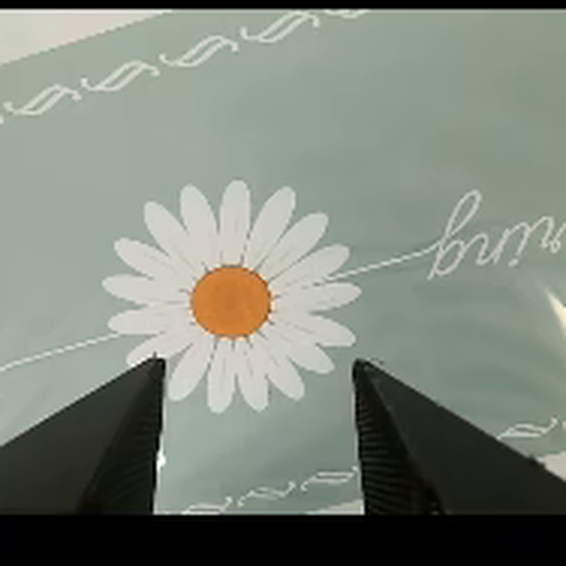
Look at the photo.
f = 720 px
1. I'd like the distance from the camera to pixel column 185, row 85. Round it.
Pixel column 185, row 85 appears at a camera distance of 30 centimetres.
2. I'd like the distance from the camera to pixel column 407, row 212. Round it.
Pixel column 407, row 212 appears at a camera distance of 33 centimetres.
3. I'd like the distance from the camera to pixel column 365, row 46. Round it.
Pixel column 365, row 46 appears at a camera distance of 30 centimetres.
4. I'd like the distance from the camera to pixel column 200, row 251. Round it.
Pixel column 200, row 251 appears at a camera distance of 33 centimetres.
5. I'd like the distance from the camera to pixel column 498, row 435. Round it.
Pixel column 498, row 435 appears at a camera distance of 38 centimetres.
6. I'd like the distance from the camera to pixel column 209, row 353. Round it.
Pixel column 209, row 353 appears at a camera distance of 35 centimetres.
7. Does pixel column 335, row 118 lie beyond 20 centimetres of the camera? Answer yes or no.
yes
